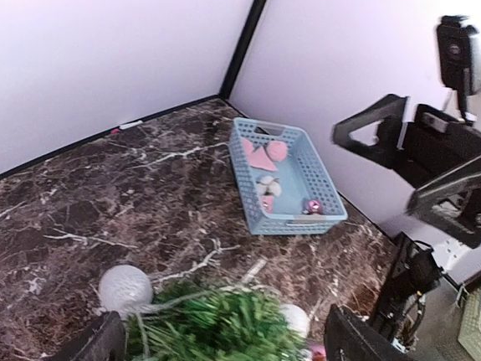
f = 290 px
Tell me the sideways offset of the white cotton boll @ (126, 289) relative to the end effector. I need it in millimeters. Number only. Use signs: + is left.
83
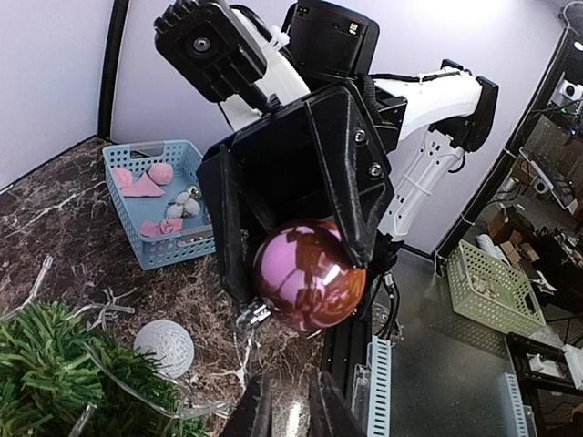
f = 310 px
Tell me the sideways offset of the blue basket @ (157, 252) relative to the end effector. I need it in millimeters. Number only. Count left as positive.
202
